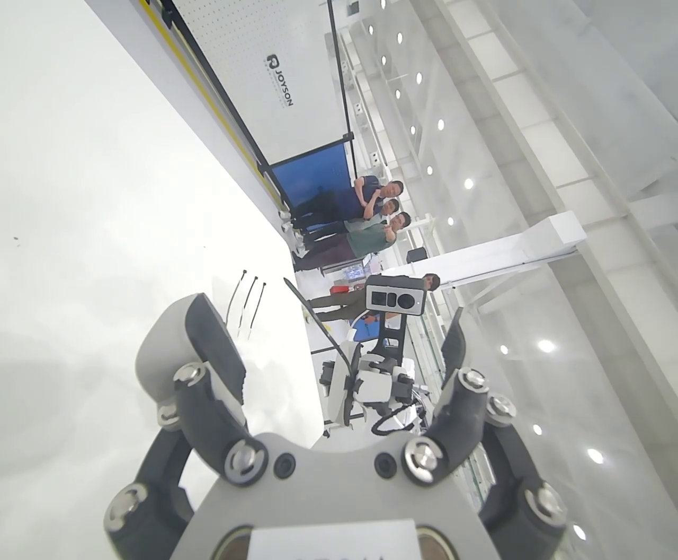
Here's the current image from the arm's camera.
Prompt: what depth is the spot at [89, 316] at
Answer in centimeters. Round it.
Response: About 19 cm from the camera.

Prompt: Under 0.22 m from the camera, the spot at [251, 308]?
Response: no

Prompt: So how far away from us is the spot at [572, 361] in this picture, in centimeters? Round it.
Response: Close to 266 cm.

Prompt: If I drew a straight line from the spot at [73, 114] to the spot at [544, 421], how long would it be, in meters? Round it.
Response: Close to 4.66 m.

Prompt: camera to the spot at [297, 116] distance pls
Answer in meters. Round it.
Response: 2.02 m, roughly.

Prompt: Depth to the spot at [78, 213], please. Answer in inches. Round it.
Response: About 8 in from the camera.

